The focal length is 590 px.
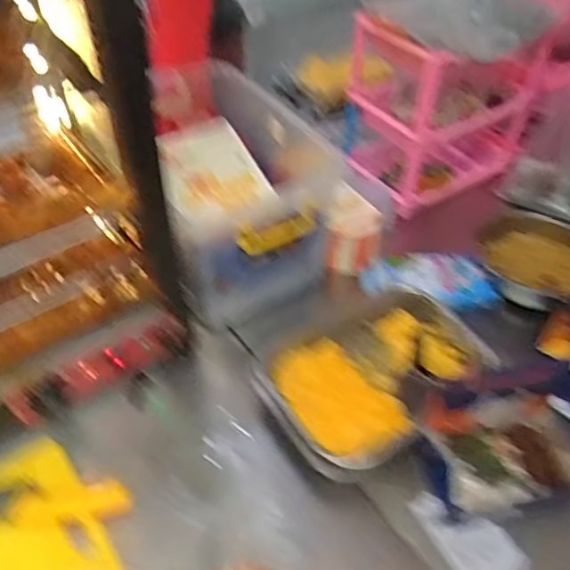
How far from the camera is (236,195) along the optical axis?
36.28 inches

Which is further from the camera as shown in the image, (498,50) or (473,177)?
(473,177)

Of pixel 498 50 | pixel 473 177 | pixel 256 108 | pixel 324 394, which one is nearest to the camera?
pixel 324 394

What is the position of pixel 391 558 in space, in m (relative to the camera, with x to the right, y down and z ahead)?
(0.127, 0.326, 0.697)

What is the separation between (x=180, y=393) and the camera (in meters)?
0.903

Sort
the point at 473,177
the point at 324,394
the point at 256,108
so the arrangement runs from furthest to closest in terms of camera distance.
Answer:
the point at 473,177
the point at 256,108
the point at 324,394

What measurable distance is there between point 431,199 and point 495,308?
0.899 feet

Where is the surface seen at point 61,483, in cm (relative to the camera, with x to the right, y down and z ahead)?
(-27.3, 24.2, 71.5)

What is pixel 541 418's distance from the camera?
2.612 ft

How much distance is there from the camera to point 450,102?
1.064 m

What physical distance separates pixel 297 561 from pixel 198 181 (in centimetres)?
54.8

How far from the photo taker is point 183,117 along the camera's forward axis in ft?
3.512

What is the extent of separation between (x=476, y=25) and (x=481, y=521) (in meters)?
0.673

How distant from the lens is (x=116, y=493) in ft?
2.328

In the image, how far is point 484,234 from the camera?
105.3cm

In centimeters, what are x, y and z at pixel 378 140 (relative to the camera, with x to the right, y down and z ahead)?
(17.9, -27.6, 111.8)

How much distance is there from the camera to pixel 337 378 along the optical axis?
0.797 meters

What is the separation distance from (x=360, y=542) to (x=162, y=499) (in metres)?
0.246

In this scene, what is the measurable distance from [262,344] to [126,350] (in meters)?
0.213

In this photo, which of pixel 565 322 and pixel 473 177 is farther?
pixel 473 177

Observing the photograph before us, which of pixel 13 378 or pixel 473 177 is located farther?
pixel 473 177

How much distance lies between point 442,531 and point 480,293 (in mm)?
385

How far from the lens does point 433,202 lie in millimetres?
1119
